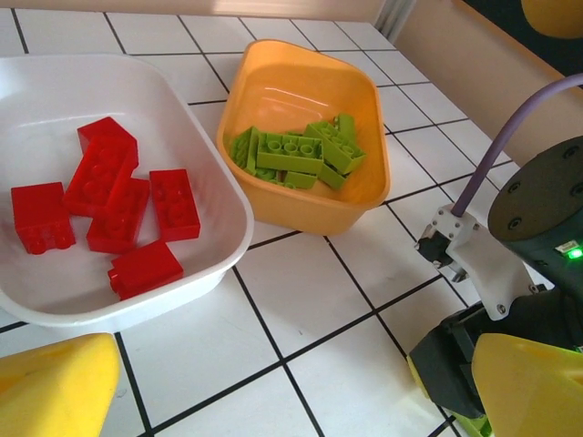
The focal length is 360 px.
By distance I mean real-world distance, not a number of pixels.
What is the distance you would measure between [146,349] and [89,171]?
0.137 metres

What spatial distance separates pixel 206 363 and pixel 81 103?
269 millimetres

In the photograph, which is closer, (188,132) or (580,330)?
(580,330)

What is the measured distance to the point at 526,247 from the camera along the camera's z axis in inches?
5.78

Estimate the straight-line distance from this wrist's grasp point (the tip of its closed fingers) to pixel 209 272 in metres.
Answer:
0.143

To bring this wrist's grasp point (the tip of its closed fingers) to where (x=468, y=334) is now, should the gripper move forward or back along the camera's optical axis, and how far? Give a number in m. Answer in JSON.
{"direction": "forward", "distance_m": 0.117}

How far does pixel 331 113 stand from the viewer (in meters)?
0.479

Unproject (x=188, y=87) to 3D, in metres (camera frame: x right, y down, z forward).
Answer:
(-0.123, -0.160, 0.434)

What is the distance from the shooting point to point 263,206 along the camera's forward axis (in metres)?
0.315

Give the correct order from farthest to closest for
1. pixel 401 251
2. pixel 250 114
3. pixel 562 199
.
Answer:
1. pixel 250 114
2. pixel 401 251
3. pixel 562 199

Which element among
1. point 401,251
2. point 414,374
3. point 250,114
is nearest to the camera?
point 414,374

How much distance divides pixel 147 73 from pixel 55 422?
33.0 cm

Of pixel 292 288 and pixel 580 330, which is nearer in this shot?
pixel 580 330

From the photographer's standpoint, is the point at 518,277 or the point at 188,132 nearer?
the point at 518,277

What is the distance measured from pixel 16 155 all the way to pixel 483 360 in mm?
363

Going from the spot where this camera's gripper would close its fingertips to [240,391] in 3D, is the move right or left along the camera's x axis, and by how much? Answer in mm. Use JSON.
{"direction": "left", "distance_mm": 36}

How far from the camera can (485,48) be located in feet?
2.033

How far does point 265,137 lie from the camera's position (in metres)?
0.362

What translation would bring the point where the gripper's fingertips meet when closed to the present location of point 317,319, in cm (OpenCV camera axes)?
(2.2, 4.8, 20.8)

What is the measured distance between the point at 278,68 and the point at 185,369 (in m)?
0.361

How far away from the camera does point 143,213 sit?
296 mm

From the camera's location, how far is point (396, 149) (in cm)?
48.5

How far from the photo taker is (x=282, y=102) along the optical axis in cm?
46.6

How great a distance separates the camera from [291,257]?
0.332 metres

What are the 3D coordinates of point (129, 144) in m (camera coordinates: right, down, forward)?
(-0.126, -0.060, 0.283)

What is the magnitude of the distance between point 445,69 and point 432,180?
342 mm

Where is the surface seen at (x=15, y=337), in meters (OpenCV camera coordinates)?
(-0.178, 0.076, 0.231)
